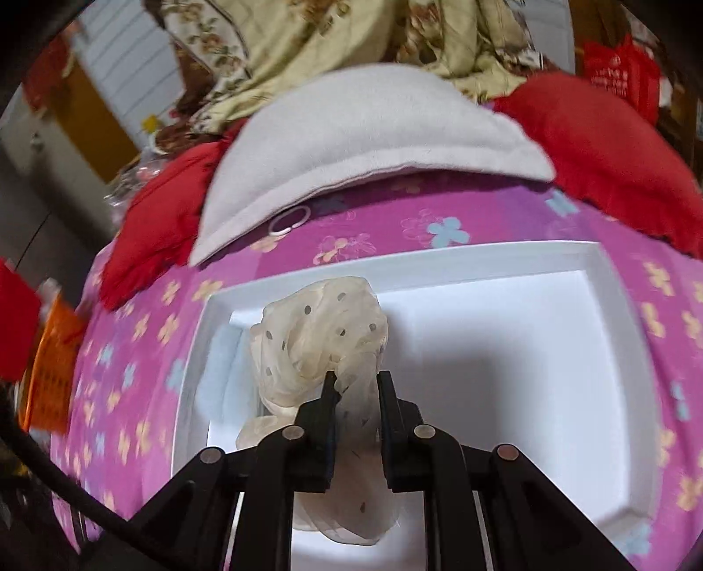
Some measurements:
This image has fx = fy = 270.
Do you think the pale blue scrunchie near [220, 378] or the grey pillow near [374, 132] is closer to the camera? The pale blue scrunchie
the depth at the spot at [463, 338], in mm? 174 millimeters
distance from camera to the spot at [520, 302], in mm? 173 millimeters
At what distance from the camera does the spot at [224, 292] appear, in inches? 8.6 inches
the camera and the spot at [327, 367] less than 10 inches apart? Yes
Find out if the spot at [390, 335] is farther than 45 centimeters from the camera No
